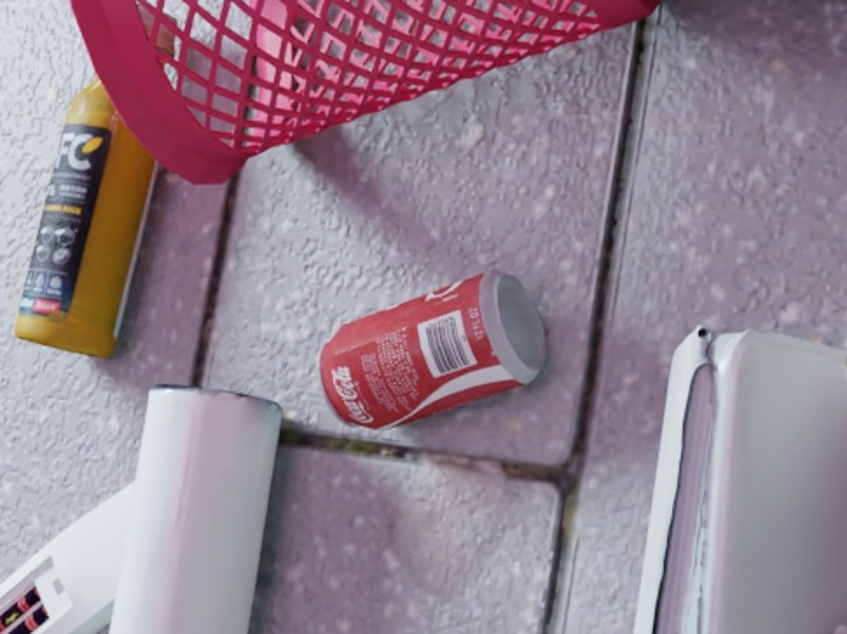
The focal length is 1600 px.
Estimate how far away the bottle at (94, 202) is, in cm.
85.2
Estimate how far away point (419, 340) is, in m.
0.70
